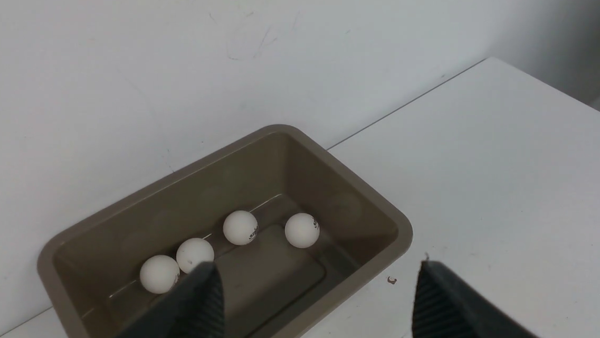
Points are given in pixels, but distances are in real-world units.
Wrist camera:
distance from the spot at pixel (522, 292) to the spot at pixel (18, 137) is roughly 51 cm
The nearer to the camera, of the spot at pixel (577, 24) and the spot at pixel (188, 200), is the spot at pixel (188, 200).
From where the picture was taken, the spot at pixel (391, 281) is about 52 cm away.
